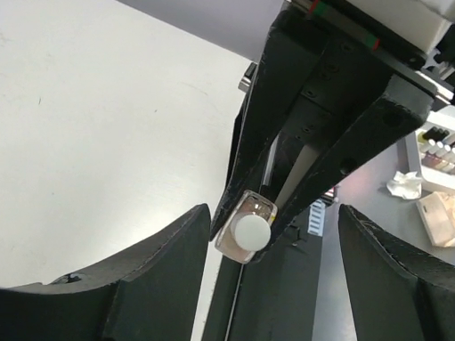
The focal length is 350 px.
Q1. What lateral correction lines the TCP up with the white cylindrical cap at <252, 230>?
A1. left by 9 mm

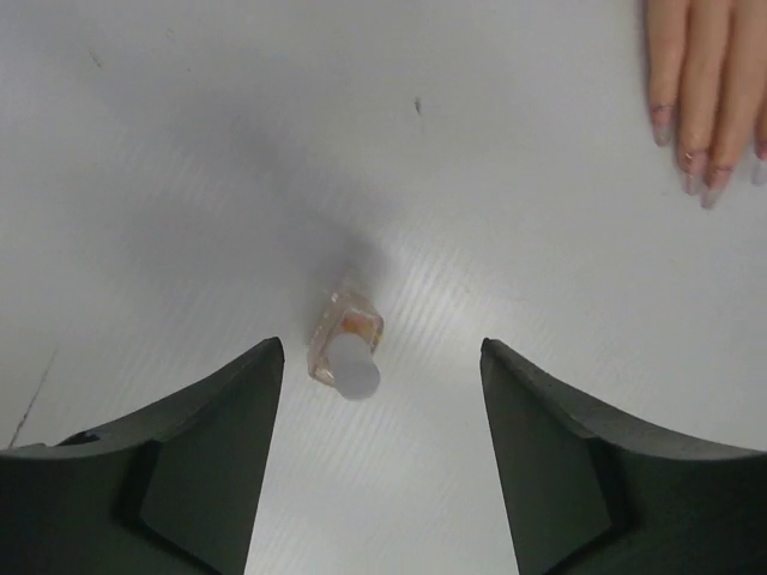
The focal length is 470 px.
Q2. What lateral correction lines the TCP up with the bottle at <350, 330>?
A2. left by 14 mm

